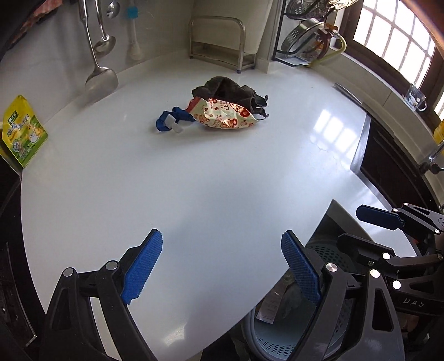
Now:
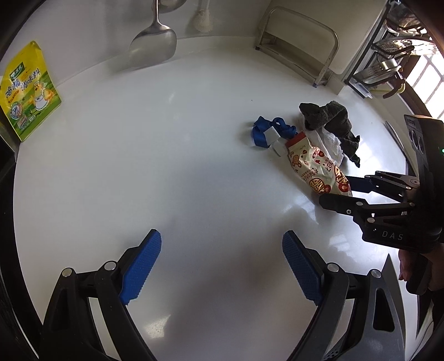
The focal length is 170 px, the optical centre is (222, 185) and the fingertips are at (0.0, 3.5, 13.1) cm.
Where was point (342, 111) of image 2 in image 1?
[224, 81]
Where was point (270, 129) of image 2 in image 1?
[168, 117]
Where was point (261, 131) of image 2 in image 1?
[163, 121]
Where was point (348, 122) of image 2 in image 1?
[243, 88]
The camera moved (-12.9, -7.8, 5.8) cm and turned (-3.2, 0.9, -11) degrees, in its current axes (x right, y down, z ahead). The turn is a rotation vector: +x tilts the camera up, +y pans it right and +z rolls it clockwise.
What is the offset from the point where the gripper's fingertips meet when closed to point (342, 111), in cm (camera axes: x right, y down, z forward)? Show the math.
Match in image 1: (224, 81)
Lens distortion: too large to triangulate
Estimated depth ~ 17.6 cm
Right of the camera ~ 16.7 cm
Down from the camera ~ -10.3 cm
From the fingertips = (right, down, depth) - fingertips = (16.7, -10.3, 17.6) - (0.0, 3.5, 13.1) = (16.7, -13.8, 4.5) cm
Between the fingers? no
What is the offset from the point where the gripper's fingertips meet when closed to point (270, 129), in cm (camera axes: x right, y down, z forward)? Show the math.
Match in image 1: (168, 117)
Lens distortion: too large to triangulate
Estimated depth ~ 19.5 cm
Right of the camera ~ 5.9 cm
Down from the camera ~ -6.9 cm
From the fingertips = (right, down, depth) - fingertips = (5.9, -6.9, 19.5) - (0.0, 3.5, 13.1) = (5.9, -10.4, 6.4) cm
Between the fingers? no
